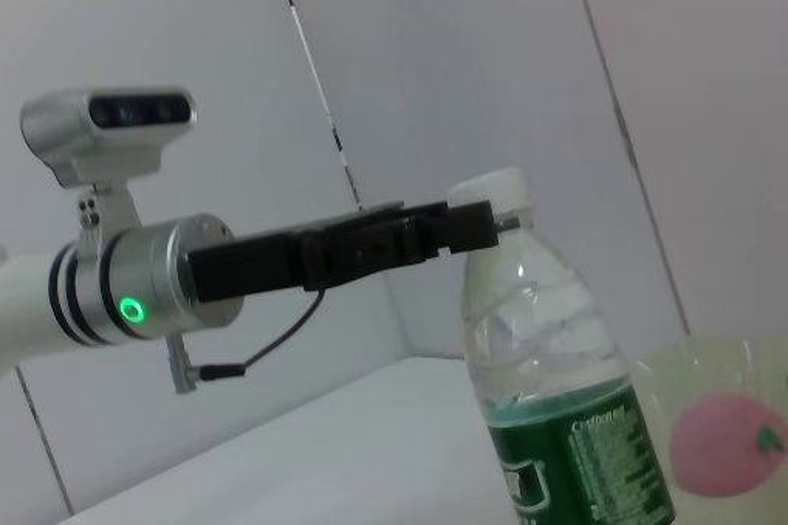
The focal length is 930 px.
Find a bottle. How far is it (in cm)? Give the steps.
Pixel: (559, 403)
Edge pixels: (486, 420), (628, 376)
Size in pixels = √((628 − 486)² + (420 − 376)²) = 149 px
Real size ≈ 5.9 cm
Depth = focal length × real size ÷ size in pixels = 930 × 5.9 ÷ 149 = 36.8 cm
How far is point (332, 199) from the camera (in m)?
1.05
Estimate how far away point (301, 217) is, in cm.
102.9
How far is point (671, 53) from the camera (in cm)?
64.2
